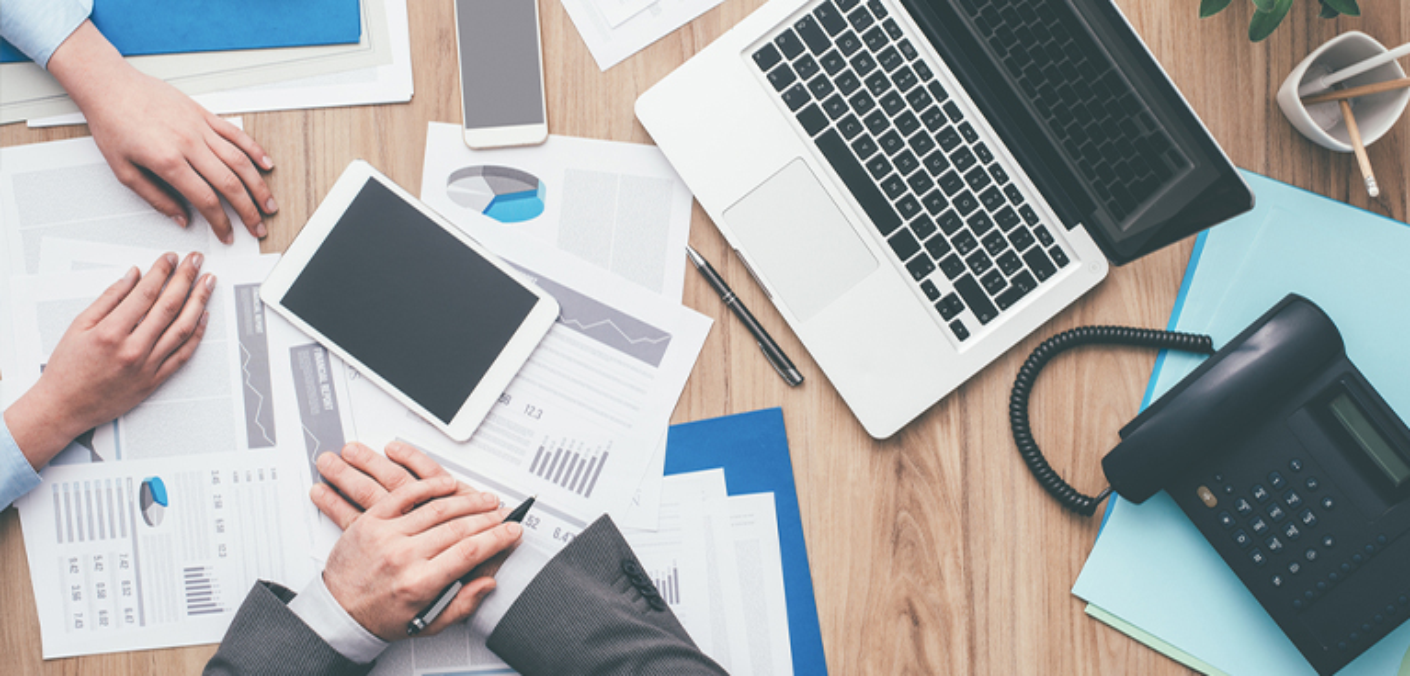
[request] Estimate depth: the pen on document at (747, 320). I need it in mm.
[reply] 721
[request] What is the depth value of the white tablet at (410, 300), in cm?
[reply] 71.2
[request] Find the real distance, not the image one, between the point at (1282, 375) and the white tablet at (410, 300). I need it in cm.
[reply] 66.4
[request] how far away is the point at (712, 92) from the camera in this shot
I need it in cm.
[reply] 70.0
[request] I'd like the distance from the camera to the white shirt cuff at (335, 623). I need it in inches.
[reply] 26.7
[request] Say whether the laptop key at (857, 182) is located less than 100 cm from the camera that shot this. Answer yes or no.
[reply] yes
